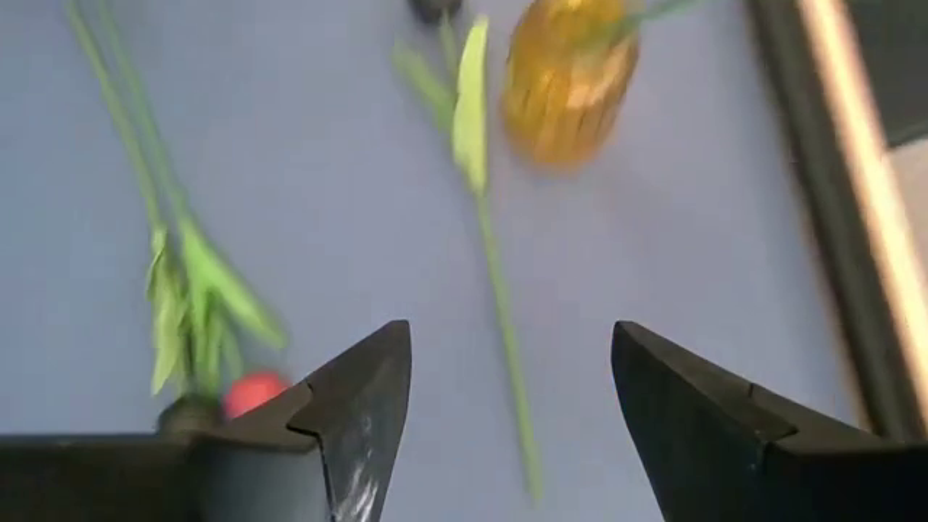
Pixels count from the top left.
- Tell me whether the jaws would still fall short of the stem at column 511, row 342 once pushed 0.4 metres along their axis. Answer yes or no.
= no
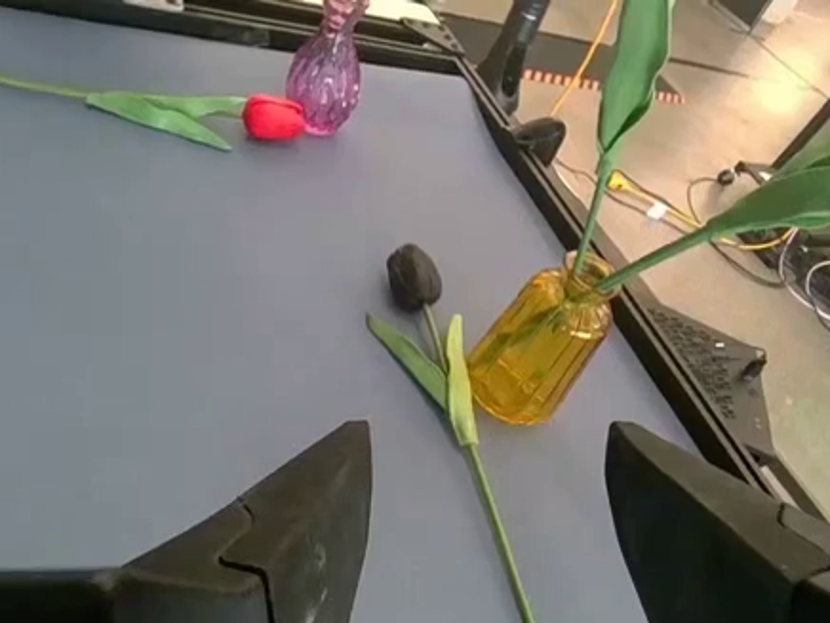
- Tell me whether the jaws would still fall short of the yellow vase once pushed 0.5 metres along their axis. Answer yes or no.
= no
